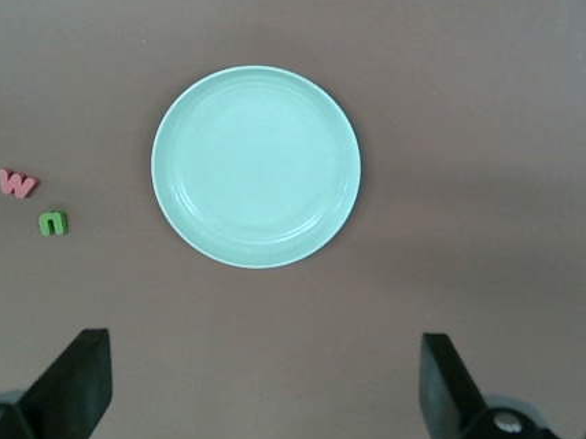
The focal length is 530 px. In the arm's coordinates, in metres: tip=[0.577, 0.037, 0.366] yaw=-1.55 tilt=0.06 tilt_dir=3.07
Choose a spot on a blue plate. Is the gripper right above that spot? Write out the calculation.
Blue plate: at (254, 148)
Where the gripper would land: (292, 147)
Gap right in the image ≈ -0.037 m
Gap up in the image ≈ 0.000 m
Image right, in the arm's axes = (cos(yaw), sin(yaw)) = (cos(-1.55), sin(-1.55)) = (0.021, -1.000)
Image up, in the arm's axes = (-sin(yaw), cos(yaw)) = (1.000, 0.021)
Move = gap right × image right + gap up × image up = -0.037 × (0.021, -1.000) + 0.000 × (1.000, 0.021) = (-0.001, 0.037) m
New position = tip + move = (0.577, 0.037) + (-0.001, 0.037) = (0.576, 0.074) m
Length of the move = √((-0.001)² + 0.037²) = 0.037 m
Lined up (within 0.02 m)? 0.037 ≥ 0.02, so no
